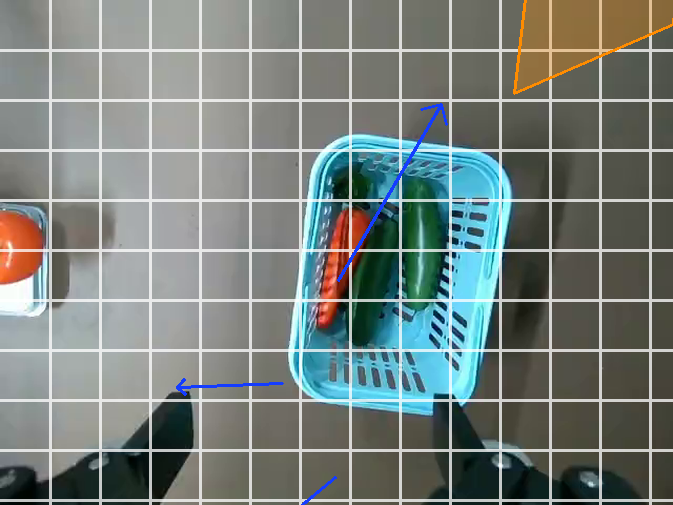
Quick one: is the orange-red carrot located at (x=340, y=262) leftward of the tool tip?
no
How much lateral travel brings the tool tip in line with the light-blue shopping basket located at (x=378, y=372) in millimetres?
right by 55
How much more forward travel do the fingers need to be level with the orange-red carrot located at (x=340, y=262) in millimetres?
367
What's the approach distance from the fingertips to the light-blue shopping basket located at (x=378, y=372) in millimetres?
318
